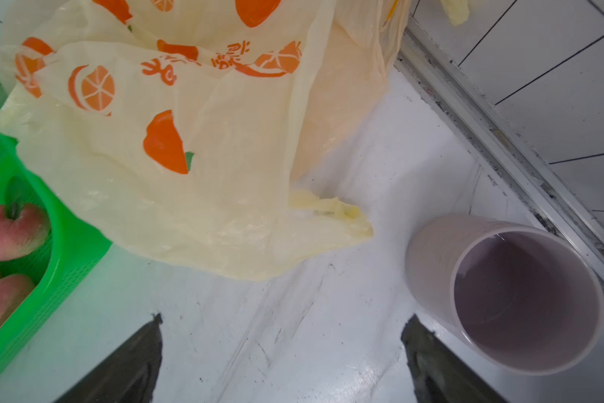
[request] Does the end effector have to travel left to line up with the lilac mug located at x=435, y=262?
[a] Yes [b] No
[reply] [b] No
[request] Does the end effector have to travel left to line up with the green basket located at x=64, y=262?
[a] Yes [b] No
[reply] [a] Yes
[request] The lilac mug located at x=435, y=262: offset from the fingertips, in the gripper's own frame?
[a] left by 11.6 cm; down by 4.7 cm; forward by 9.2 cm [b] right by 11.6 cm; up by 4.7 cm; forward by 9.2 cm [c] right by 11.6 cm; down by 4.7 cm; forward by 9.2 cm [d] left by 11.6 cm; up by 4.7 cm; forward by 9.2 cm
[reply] [c] right by 11.6 cm; down by 4.7 cm; forward by 9.2 cm
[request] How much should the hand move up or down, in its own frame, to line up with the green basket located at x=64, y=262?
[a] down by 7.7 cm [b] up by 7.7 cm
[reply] [a] down by 7.7 cm
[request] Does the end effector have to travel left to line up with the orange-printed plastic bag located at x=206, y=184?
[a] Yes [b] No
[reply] [a] Yes
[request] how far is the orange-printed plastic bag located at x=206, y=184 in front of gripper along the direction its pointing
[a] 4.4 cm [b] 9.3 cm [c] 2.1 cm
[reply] [b] 9.3 cm
